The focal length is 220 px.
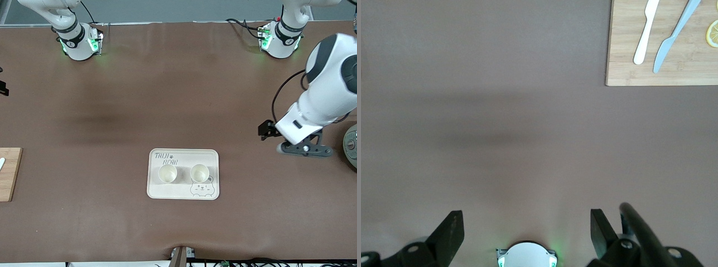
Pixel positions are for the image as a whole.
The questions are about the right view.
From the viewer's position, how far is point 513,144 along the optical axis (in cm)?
57.1

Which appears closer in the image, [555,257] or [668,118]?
[668,118]

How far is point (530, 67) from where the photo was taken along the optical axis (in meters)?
0.51

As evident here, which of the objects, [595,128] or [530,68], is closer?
[530,68]

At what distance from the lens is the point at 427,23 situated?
0.48 metres

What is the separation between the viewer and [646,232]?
0.349 ft

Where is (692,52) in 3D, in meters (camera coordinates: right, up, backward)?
(0.348, 0.189, -0.493)

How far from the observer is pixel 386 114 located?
544 millimetres

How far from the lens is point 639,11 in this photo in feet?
1.52

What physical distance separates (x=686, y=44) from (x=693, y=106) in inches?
6.10

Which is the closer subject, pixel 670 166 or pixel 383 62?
pixel 383 62

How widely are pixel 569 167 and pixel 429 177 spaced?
15.37 inches

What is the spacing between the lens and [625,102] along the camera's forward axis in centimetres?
53.6

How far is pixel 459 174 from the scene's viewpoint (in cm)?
59.9

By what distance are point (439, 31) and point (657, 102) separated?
0.54m

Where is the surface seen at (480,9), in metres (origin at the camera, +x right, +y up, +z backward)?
(-0.133, 0.275, -0.469)

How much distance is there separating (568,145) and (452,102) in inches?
12.47
